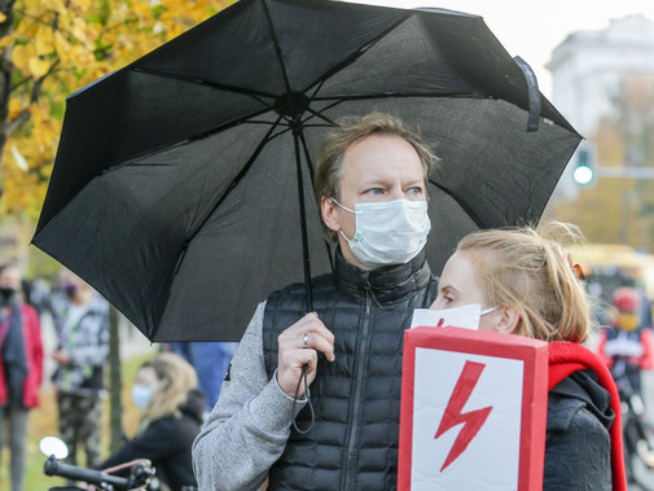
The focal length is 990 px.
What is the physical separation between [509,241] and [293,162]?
118 centimetres

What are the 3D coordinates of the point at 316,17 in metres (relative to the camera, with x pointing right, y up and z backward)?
(-0.03, 0.60, -2.61)

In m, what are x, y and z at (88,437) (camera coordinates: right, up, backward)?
(-2.12, -1.71, -8.82)

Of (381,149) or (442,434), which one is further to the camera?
(381,149)

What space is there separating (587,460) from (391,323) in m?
0.77

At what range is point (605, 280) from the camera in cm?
3797

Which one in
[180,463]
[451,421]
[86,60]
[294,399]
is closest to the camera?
[451,421]

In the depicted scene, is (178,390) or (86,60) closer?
(86,60)

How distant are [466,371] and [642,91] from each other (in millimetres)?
49087

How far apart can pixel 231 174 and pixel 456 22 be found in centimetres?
104

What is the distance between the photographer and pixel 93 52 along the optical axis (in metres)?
4.67

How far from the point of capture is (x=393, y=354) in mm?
2574

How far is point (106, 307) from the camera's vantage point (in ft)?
29.5

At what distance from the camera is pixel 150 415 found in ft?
17.5

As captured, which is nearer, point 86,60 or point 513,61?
point 513,61

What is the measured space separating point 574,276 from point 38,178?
20.4ft

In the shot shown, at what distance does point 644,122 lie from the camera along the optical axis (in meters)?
48.2

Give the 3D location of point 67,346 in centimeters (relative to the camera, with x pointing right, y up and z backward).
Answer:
(-234, -91, -894)

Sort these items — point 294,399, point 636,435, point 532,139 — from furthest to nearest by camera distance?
point 636,435
point 532,139
point 294,399

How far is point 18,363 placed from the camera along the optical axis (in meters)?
8.51

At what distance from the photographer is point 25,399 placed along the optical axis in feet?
27.8

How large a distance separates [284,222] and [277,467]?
3.32ft

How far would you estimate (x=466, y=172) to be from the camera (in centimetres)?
327
